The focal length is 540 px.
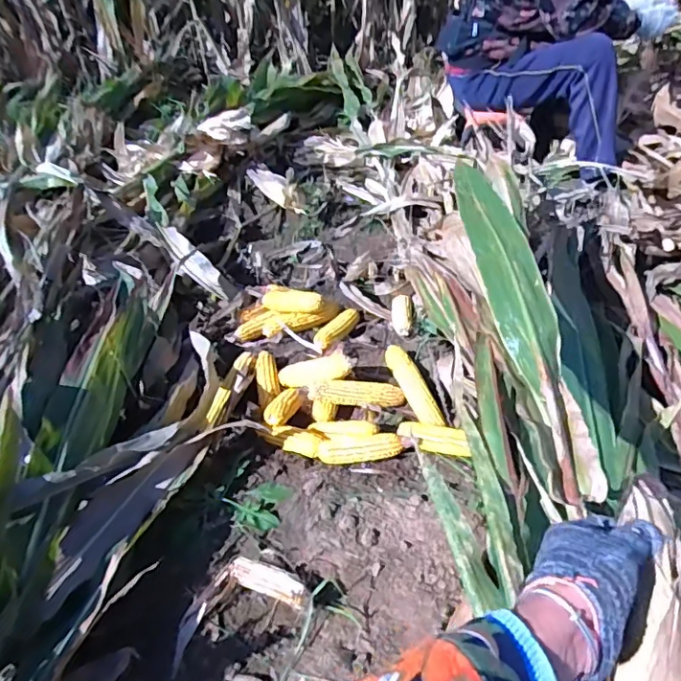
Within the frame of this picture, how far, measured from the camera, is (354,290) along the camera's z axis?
1524 mm

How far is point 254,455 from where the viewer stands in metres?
1.07

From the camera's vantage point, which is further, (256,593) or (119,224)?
(119,224)

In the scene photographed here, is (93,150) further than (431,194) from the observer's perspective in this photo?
Yes

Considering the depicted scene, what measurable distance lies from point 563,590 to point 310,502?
0.64 m

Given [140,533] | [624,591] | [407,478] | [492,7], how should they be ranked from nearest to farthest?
[624,591]
[140,533]
[407,478]
[492,7]

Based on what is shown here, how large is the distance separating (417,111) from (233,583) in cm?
218.4

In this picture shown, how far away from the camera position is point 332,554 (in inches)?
34.42

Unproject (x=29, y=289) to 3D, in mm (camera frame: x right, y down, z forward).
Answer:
(-752, -123, 1300)

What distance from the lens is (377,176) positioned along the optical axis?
213.3cm

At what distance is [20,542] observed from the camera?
81.1cm

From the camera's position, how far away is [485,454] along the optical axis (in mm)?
757

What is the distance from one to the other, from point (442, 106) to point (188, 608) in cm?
209.9

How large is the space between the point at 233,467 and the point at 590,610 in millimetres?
770

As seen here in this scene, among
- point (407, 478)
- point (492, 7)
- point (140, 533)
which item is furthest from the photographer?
point (492, 7)

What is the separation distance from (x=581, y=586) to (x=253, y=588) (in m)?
0.61

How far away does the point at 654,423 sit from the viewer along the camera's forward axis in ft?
3.21

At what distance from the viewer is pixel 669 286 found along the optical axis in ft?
4.71

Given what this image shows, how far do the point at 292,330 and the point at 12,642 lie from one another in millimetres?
852

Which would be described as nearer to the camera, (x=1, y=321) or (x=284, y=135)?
(x=1, y=321)

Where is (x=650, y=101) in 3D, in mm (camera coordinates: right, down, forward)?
(1159, -895, 2015)

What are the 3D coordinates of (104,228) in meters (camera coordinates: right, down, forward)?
(-0.773, -0.368, 1.767)

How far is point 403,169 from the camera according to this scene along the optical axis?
2118 mm
